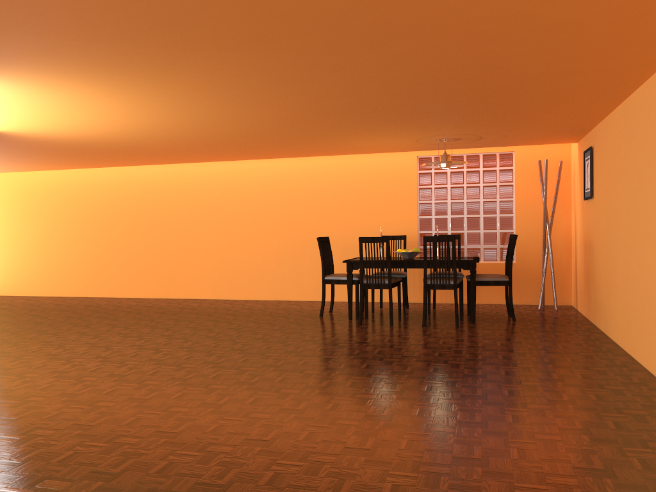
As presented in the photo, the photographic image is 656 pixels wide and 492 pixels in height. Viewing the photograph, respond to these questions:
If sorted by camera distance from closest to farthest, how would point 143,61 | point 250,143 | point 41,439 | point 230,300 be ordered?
1. point 41,439
2. point 143,61
3. point 250,143
4. point 230,300

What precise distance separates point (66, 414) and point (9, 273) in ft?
21.0

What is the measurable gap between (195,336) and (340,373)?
5.85 ft

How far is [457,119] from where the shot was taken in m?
4.44

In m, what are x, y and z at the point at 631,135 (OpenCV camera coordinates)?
(1.98, -0.72, 3.69)

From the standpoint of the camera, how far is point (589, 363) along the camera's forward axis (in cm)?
356

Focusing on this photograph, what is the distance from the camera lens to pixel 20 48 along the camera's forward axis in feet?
8.52

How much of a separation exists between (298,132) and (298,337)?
1.76 m

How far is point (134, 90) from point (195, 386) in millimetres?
1773

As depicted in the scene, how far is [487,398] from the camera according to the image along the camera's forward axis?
287 centimetres

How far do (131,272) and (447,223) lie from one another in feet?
13.9

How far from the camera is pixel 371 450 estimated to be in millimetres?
2210

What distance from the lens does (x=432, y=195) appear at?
260 inches

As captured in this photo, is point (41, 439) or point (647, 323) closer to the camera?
point (41, 439)

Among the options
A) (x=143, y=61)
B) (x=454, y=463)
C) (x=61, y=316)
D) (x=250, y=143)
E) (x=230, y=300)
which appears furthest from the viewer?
(x=230, y=300)

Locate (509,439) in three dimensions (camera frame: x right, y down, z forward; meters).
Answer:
(0.74, 0.78, 2.31)

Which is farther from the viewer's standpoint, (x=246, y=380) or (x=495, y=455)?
(x=246, y=380)

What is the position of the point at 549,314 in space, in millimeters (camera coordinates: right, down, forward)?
(2182, 677, 5586)

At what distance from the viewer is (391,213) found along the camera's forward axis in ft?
22.0

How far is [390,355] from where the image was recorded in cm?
389

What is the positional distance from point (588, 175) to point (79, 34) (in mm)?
4354

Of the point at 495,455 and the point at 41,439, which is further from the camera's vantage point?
the point at 41,439

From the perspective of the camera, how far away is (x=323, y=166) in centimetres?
692
